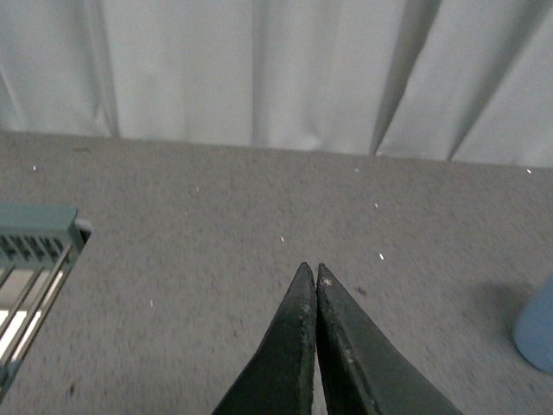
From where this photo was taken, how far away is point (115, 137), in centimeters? ~54.6cm.
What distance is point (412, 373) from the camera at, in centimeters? ~6.2cm.
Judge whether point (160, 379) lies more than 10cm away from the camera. Yep.
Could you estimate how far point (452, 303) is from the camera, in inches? ~14.2in.
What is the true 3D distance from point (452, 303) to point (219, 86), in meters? ~0.400m.
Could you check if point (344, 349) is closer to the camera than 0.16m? Yep.
